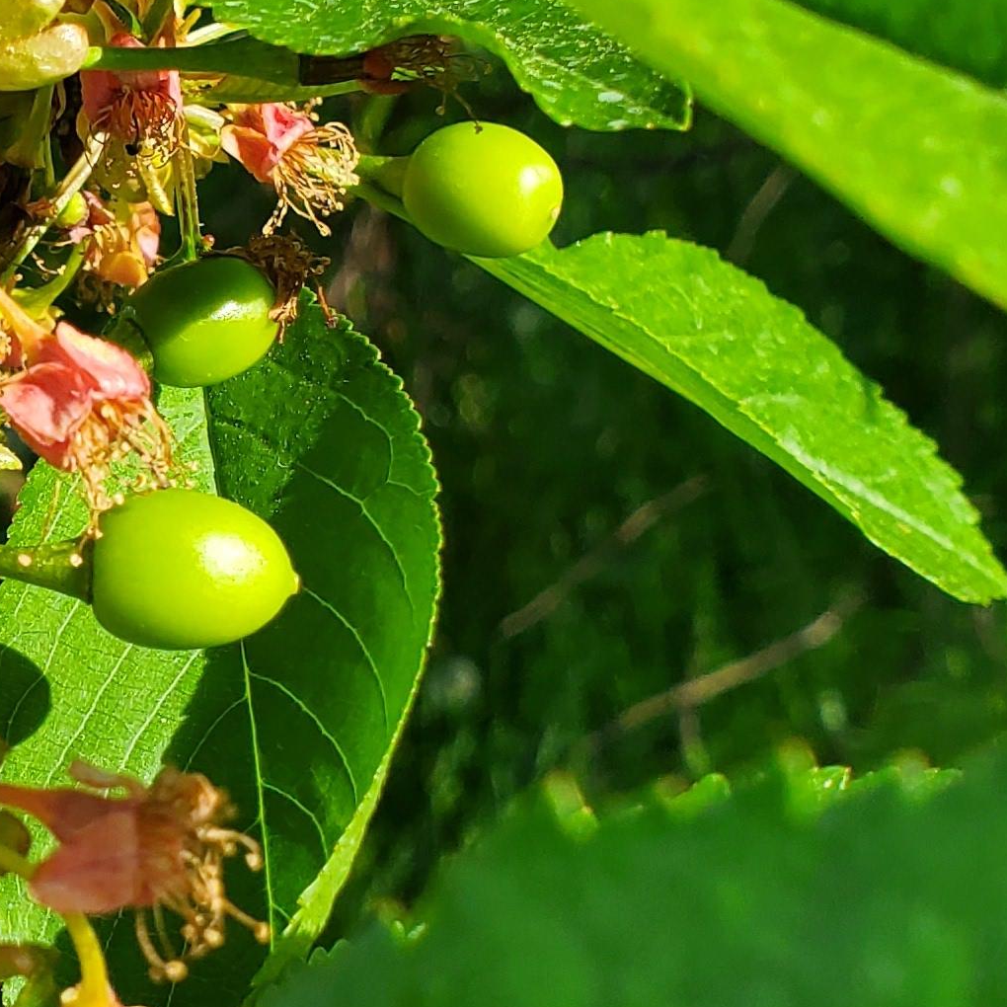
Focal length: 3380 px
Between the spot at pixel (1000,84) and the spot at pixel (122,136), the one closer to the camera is the spot at pixel (1000,84).
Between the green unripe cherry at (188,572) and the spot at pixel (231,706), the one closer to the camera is the green unripe cherry at (188,572).
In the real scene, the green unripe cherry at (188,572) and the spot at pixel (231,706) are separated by 1.4 in, point to point.
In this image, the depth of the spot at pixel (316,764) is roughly 8.6 in.
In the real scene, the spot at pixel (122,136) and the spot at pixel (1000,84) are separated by 2.3 in, point to point.
